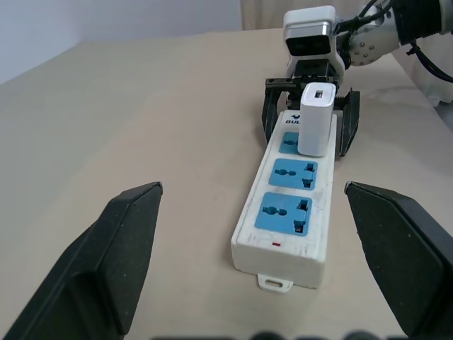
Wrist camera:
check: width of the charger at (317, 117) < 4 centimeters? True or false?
True
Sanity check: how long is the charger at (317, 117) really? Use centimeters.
6.0 centimeters
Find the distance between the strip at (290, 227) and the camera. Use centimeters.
18.2 centimeters
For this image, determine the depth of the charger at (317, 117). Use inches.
8.2 inches
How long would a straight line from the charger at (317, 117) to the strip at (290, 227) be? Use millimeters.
86 millimeters
